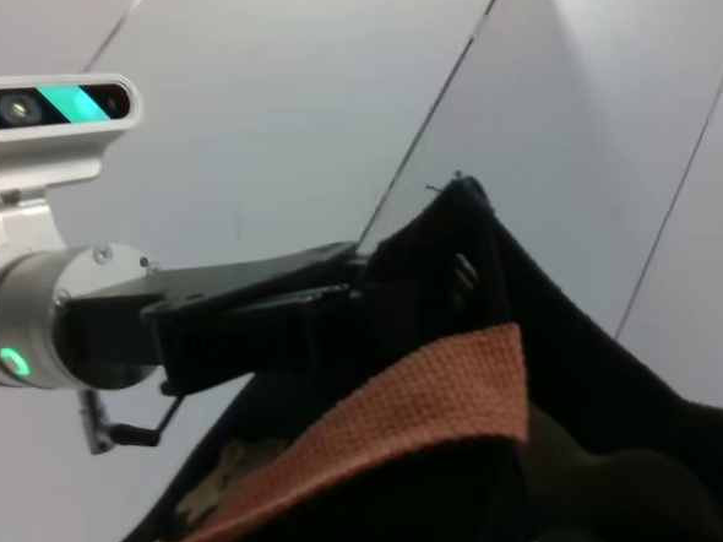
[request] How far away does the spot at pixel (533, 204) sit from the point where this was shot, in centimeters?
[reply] 81.5 cm.
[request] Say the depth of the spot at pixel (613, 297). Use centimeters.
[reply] 70.5 cm.
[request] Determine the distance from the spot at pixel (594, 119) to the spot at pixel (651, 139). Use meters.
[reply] 0.076 m.
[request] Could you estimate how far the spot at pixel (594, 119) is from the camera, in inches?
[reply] 32.3 in.
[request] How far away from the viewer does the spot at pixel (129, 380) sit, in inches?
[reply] 10.2 in.
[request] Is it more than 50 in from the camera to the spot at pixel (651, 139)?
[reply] No.
